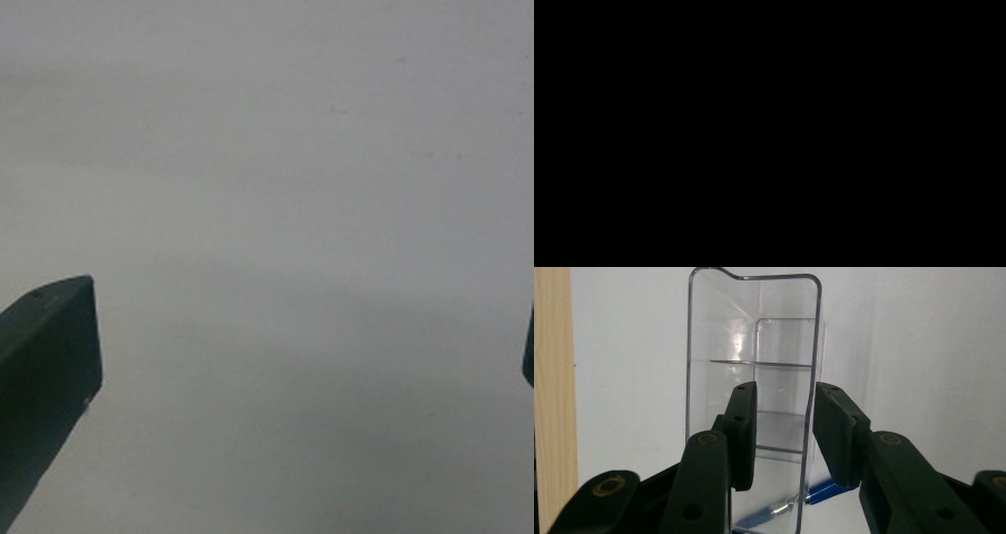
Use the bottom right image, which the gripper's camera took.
**Question:** Tell me if the point at (667,365) is farther away than the point at (556,494). Return a boolean.
**Answer:** False

**Question:** From the camera, how far is the pen located at (823,493), in inches?
**Answer:** 8.1 in.

**Question:** Report the depth value at the organiser located at (750,334). I need it in inches.
**Answer:** 8.5 in.

**Question:** The point at (559,423) closer than the point at (863,309)? Return a boolean.
**Answer:** False

**Question:** Range to the point at (614,326), in inches?
**Answer:** 9.8 in.

**Question:** Given 0.9 in, is the point at (965,512) nearer the camera than that? Return a boolean.
**Answer:** False

**Question:** Could you work out the distance between the pen located at (823,493) and the organiser located at (750,334), in inches?
**Answer:** 6.0 in.

**Question:** How far does the camera sit from the point at (797,385), in inches?
**Answer:** 8.3 in.

